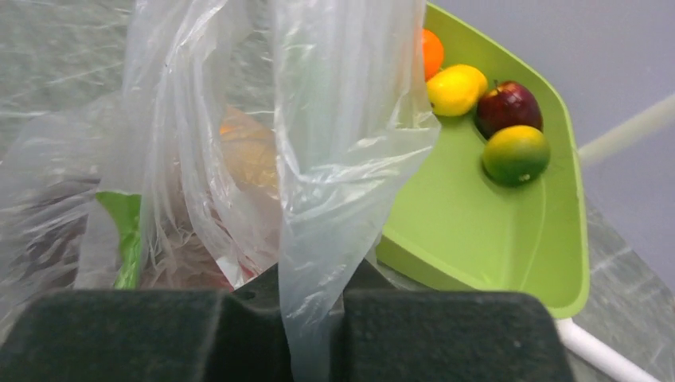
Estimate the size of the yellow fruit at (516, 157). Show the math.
Physical span ≈ 7.3 cm
Endpoints: (516, 126), (516, 185)
Span in pixels = 185 - 126 = 59 px
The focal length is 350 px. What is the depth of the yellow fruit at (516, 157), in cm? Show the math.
Distance from the camera = focal length × physical span / span in pixels = 350 × 7.3 / 59 = 43.3 cm
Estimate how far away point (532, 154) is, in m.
0.396
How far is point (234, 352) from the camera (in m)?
0.035
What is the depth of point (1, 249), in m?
0.212
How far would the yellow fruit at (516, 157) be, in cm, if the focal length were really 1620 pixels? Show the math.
Distance from the camera = focal length × physical span / span in pixels = 1620 × 7.3 / 59 = 200.4 cm
